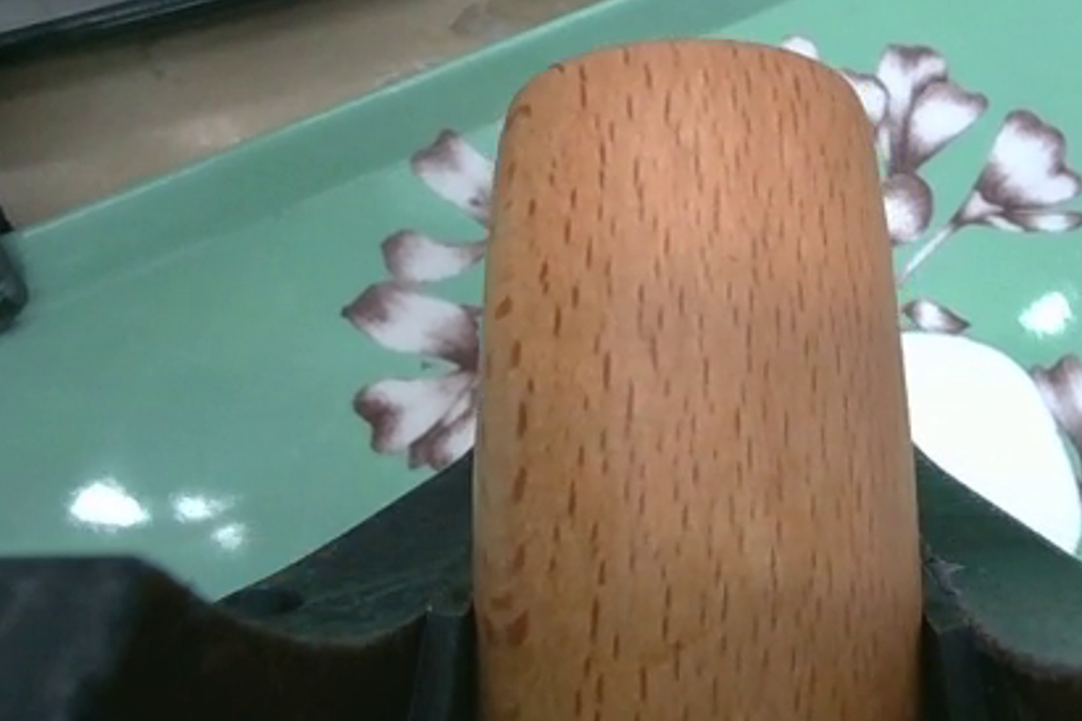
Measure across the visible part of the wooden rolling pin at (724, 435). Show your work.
True size ≈ 3.2 cm
Edges: (480, 435), (906, 435)
Size in pixels = 906 - 480 = 426 px
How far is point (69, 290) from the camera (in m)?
0.239
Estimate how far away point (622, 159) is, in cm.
8.9
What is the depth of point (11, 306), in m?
0.224
